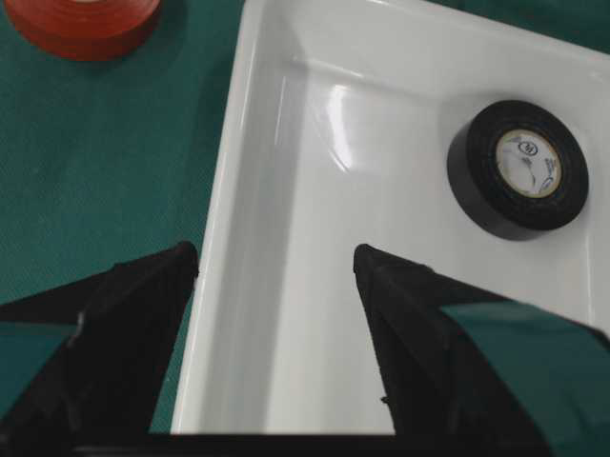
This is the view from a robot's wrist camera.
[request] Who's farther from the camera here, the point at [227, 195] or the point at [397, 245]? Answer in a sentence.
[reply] Depth comparison of the point at [227, 195] and the point at [397, 245]: the farther is the point at [397, 245].
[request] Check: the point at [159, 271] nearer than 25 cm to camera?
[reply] yes
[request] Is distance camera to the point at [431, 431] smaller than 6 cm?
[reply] no
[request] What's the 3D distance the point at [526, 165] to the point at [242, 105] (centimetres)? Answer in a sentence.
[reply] From the point at [526, 165] to the point at [242, 105] it is 16.4 cm.
